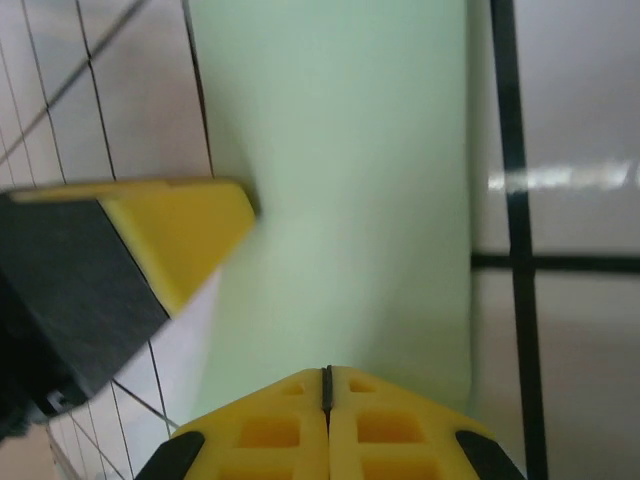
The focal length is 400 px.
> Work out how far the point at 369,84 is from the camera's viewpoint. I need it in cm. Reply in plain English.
From where the picture was taken, the point at 369,84 is about 8.8cm away.
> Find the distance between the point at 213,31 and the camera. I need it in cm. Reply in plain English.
The point at 213,31 lies at roughly 12.4cm from the camera.
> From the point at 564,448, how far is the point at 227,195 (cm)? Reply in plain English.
The Euclidean distance from the point at 564,448 to the point at 227,195 measures 10.1cm.
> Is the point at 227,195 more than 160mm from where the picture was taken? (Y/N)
N.
